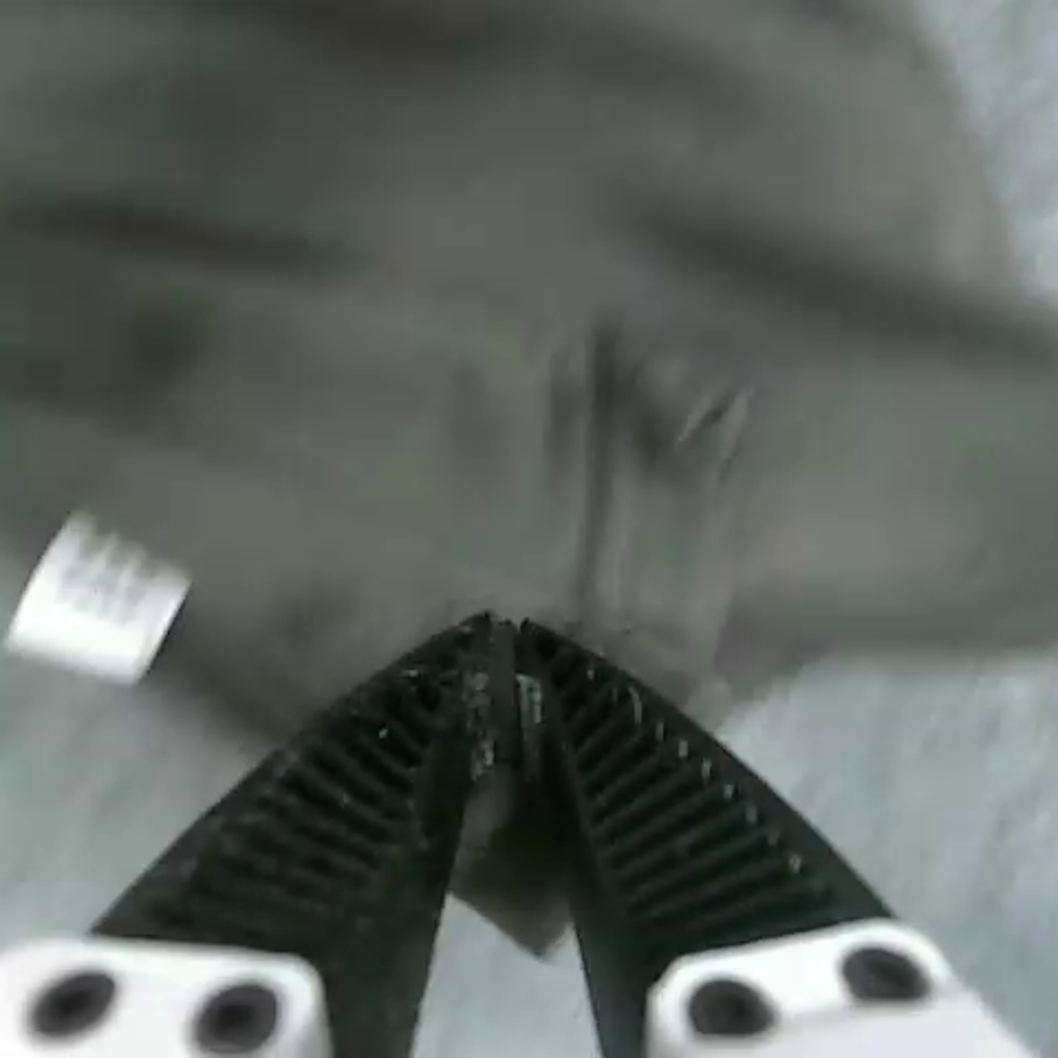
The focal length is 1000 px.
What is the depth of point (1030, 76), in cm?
14.6
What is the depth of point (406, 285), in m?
0.15
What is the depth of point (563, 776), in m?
0.11
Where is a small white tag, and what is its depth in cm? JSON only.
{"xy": [98, 598], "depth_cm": 16.1}
